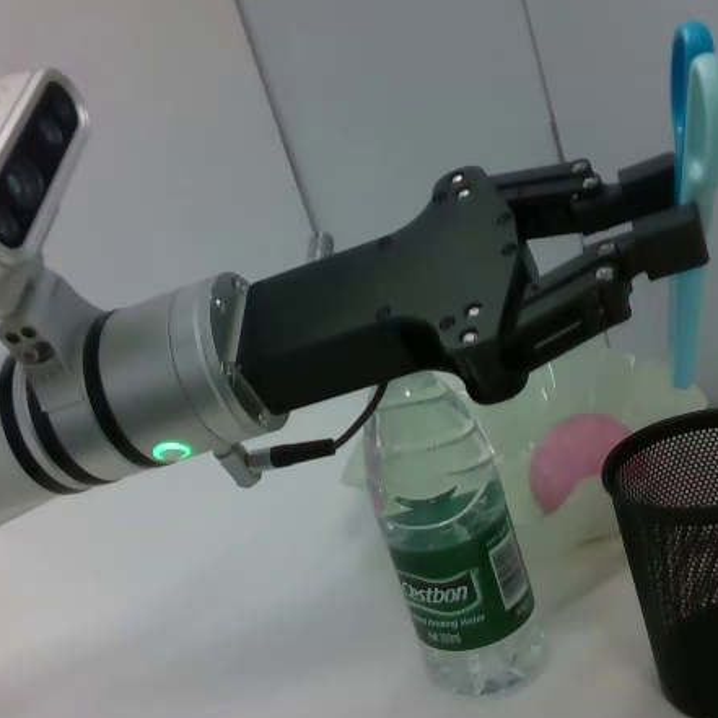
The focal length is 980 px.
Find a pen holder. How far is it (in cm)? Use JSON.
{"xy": [717, 647], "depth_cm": 38.2}
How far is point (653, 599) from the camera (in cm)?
39.4
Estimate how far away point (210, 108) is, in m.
0.94
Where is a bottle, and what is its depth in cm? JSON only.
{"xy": [433, 484], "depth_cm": 43.0}
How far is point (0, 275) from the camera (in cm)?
30.5
